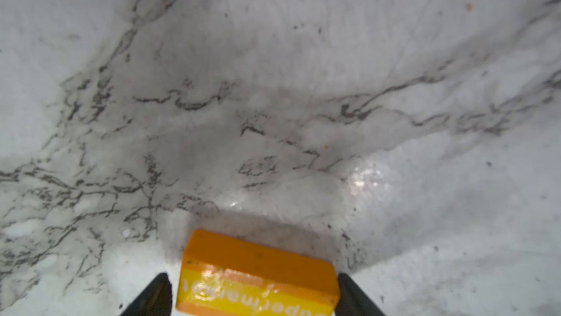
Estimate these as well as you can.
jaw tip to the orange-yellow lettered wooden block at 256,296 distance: 1.0 cm.
